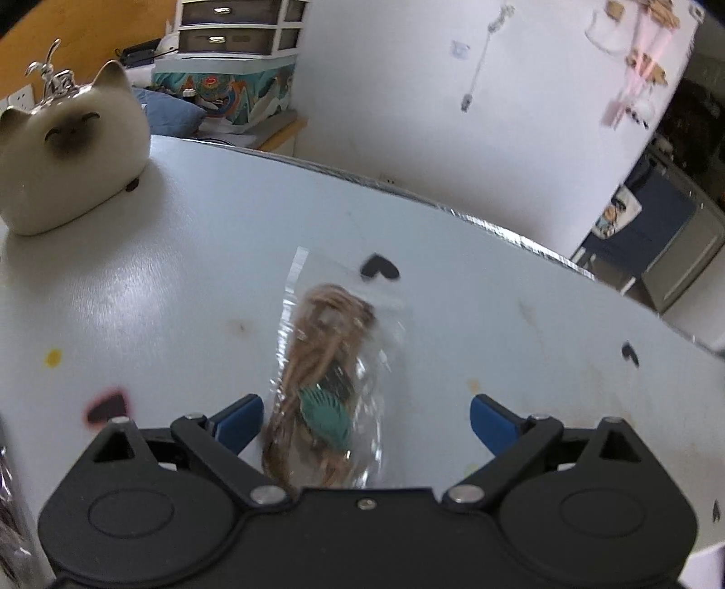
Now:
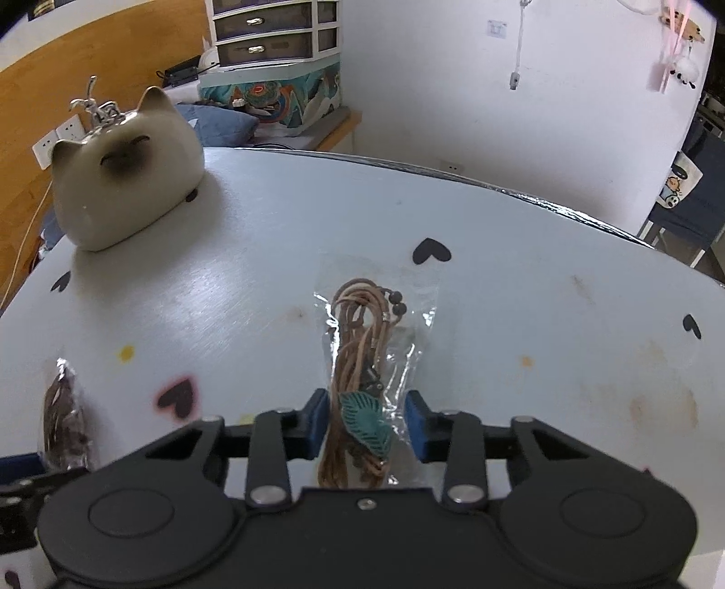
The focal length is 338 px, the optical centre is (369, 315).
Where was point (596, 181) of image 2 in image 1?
[533, 206]
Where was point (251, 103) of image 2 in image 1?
[201, 94]
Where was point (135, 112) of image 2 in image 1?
[89, 86]
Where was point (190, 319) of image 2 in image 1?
[123, 323]
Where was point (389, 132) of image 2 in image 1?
[332, 141]
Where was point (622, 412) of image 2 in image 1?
hidden
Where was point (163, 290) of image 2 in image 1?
[95, 288]
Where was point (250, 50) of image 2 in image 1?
[211, 40]
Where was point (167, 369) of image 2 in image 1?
[98, 380]
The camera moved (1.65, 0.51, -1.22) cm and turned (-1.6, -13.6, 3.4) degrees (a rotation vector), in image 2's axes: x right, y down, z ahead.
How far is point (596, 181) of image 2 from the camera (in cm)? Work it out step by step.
Match in image 1: (533, 206)
Lens distortion: too large to triangulate
Depth ~ 88.4 cm
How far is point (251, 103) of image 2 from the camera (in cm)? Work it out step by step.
Match in image 1: (201, 94)
Lens distortion: too large to triangulate
Depth ~ 75.0 cm
